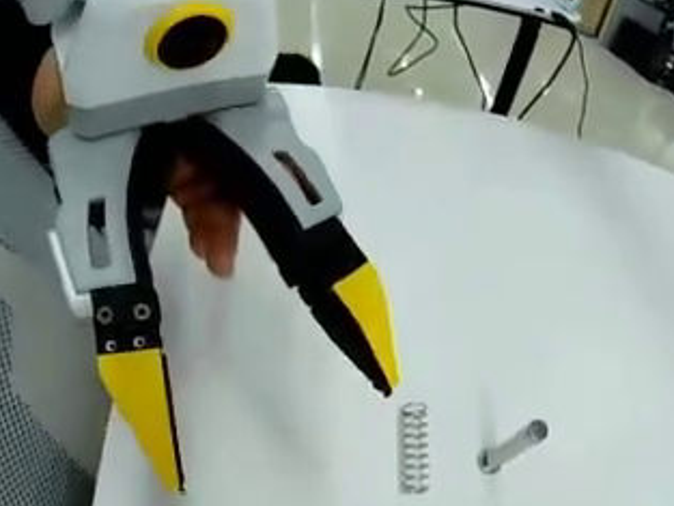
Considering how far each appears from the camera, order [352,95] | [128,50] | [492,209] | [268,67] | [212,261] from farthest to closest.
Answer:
[352,95]
[492,209]
[212,261]
[268,67]
[128,50]

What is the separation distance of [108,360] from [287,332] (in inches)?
6.39

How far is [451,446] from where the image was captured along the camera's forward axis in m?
0.25

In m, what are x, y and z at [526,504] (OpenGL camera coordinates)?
(0.121, -0.142, -0.228)

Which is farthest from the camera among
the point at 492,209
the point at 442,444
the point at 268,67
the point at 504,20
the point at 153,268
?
the point at 504,20

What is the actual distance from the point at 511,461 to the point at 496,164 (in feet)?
0.98

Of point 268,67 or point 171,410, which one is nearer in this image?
point 171,410

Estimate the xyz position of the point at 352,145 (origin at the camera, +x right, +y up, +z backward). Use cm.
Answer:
(1.6, 10.2, -42.3)

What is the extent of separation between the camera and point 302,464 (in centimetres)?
22.6

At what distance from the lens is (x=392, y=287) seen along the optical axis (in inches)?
12.49

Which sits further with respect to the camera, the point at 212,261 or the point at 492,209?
the point at 492,209

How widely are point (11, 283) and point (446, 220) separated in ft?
1.04

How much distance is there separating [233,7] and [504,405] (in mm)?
263

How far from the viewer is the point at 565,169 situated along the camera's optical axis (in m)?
0.47

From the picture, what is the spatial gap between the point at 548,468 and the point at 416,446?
0.09 m

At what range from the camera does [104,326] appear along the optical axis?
0.411 ft

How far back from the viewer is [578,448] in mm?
257

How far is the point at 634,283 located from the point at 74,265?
44.8 cm

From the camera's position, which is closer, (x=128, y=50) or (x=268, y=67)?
(x=128, y=50)

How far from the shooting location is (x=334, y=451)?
9.21 inches

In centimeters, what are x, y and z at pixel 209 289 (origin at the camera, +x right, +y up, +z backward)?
(-8.3, -2.3, -29.2)

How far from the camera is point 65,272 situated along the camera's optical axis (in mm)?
126

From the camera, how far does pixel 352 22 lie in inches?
90.18
